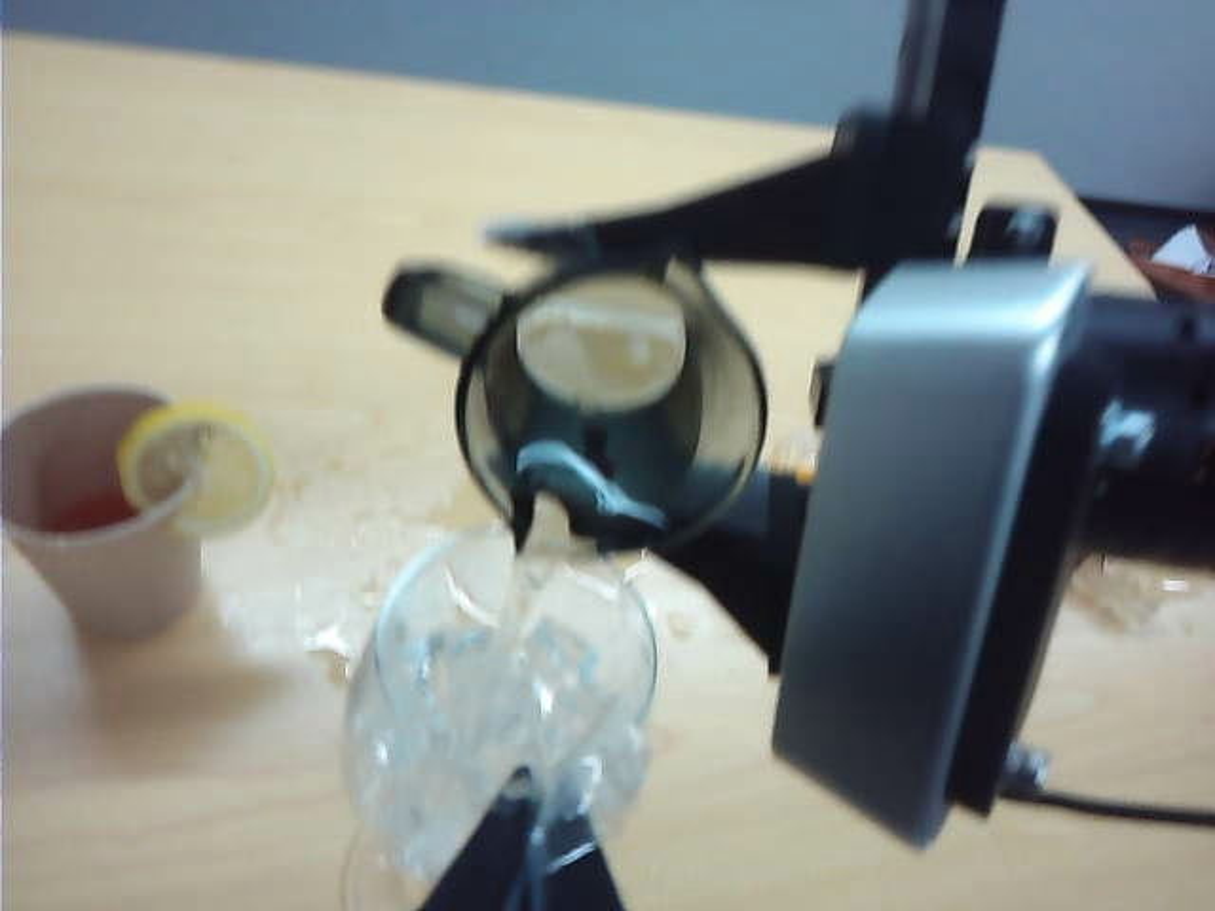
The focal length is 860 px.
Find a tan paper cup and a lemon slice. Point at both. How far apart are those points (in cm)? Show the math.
Tan paper cup: pixel (124, 574), depth: about 32.4 cm
Lemon slice: pixel (200, 445), depth: about 32.0 cm
Gap across the image: about 5.7 cm
Depth gap = 32.4 - 32.0 = 0.4 cm
Straight-line distance = sqrt(gap across the image^2 + depth gap^2) = sqrt(5.7^2 + 0.4^2) = 5.7 cm
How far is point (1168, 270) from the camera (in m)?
2.326
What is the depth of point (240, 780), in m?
0.344
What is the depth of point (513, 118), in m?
0.709
